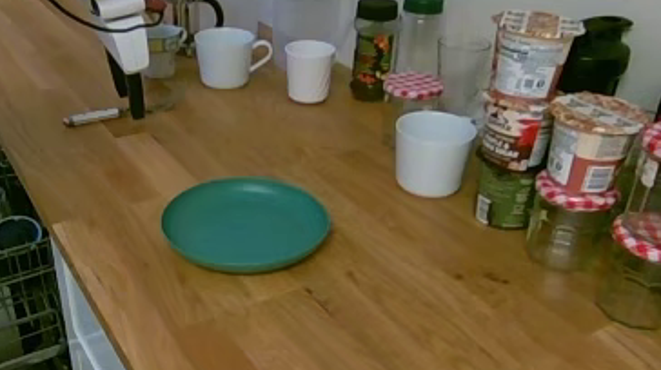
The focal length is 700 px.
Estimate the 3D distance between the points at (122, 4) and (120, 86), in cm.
21.2
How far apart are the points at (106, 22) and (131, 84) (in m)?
0.110
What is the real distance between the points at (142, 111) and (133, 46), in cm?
13.4
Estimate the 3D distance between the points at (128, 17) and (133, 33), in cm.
2.4
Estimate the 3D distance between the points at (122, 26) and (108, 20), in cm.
2.1
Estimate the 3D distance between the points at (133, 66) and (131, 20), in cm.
6.1
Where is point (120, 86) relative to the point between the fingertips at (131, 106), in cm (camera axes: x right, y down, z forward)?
-2.0, -3.6, 1.7
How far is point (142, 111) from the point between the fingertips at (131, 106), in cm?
5.1
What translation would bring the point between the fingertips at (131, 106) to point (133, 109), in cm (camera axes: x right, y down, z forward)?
1.1, 1.5, -5.1
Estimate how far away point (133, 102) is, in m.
1.067
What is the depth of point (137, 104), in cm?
107.2
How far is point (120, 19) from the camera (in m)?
0.961
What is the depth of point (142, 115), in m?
1.090
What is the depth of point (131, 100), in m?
1.064
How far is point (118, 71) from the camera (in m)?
1.130
